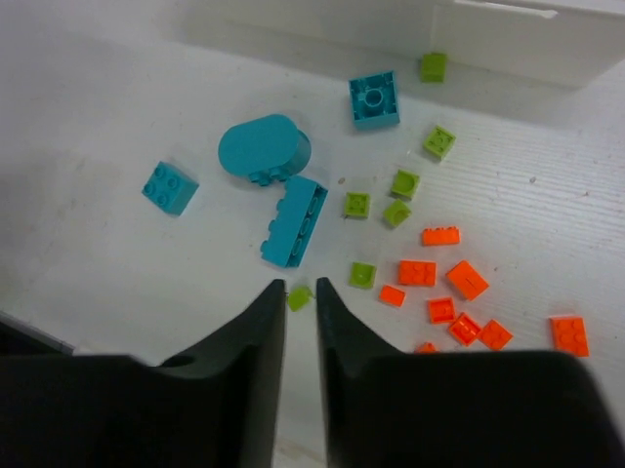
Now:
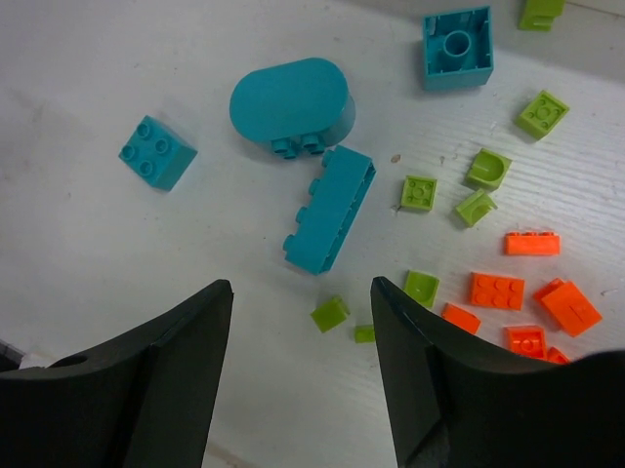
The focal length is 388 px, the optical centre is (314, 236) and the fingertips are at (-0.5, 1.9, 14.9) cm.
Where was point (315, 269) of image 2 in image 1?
[283, 264]
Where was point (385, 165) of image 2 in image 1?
[334, 185]
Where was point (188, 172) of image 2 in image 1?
[193, 200]
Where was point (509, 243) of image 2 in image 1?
[424, 237]
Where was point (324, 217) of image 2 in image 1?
[286, 226]
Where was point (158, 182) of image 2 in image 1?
[171, 209]
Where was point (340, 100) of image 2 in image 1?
[293, 144]
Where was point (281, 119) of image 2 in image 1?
[254, 159]
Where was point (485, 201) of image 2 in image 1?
[402, 207]
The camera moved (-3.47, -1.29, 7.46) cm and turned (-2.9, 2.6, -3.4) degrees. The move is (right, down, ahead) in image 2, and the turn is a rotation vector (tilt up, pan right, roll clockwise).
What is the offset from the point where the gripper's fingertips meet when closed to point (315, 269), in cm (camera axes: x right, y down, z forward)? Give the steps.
In image 1: (283, 264)
Lens distortion: small
Corrected for the turn = (283, 264) rotated by (2.9, -2.6, 3.4) degrees = (264, 242)
Parallax in x = 264 − 315 = -51 px
Pixels from centre = 264 − 314 = -50 px
Depth = (focal length × move right − pixels from centre × move ahead) ÷ parallax = (388 × (-3.47) − (-50) × 7.46) ÷ (-51) = (-1346.36 − (-373)) ÷ (-51) = -973.36 ÷ (-51) = 19.1 cm
Right of the camera = (x − centre x) × depth ÷ focal length = (315 − 314) × 19.1 ÷ 388 = 0.0 cm
Down from the camera = (y − centre y) × depth ÷ focal length = (269 − 236) × 19.1 ÷ 388 = 1.6 cm
From the fingertips = (right, down, depth) − fingertips = (0.0, 1.6, 19.1) − (-0.5, 1.9, 14.9) = (0.5, -0.3, 4.2) cm
Between the fingers? no
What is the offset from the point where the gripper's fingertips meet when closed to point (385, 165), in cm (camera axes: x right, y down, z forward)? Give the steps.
In image 1: (334, 185)
Lens distortion: small
Corrected for the turn = (334, 185) rotated by (2.9, -2.6, 3.4) degrees = (320, 166)
Parallax in x = 320 − 385 = -65 px
Pixels from centre = 320 − 314 = 6 px
Depth = (focal length × move right − pixels from centre × move ahead) ÷ parallax = (388 × (-3.47) − 6 × 7.46) ÷ (-65) = (-1346.36 − 44.76) ÷ (-65) = -1391.12 ÷ (-65) = 21.4 cm
Right of the camera = (x − centre x) × depth ÷ focal length = (385 − 314) × 21.4 ÷ 388 = 3.9 cm
Down from the camera = (y − centre y) × depth ÷ focal length = (165 − 236) × 21.4 ÷ 388 = -3.9 cm
From the fingertips = (right, down, depth) − fingertips = (3.9, -3.9, 21.4) − (-0.5, 1.9, 14.9) = (4.4, -5.8, 6.5) cm
Between the fingers? no
